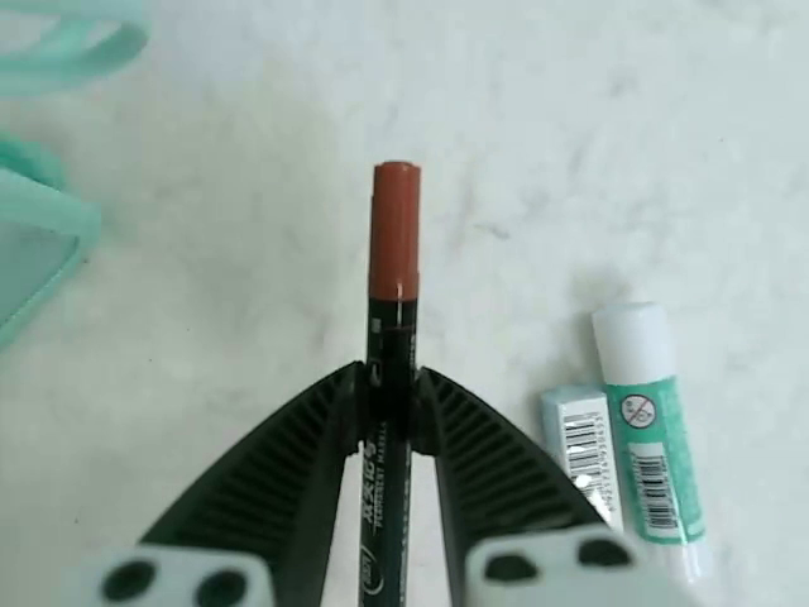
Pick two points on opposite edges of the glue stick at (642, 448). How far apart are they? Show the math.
True size ≈ 2.1 cm
Edges: (618, 453), (686, 440)
Apparent size = sqrt((686 - 618)^2 + (453 - 440)^2) = 69 px
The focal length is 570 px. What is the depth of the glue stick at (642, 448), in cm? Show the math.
Distance from the camera = focal length * true size / apparent size = 570 * 2.1 / 69 = 17.3 cm
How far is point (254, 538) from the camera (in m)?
0.083
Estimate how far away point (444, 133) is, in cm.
17.8
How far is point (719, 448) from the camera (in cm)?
18.8
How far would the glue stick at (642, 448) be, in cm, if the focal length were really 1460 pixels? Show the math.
Distance from the camera = focal length * true size / apparent size = 1460 * 2.1 / 69 = 44.4 cm
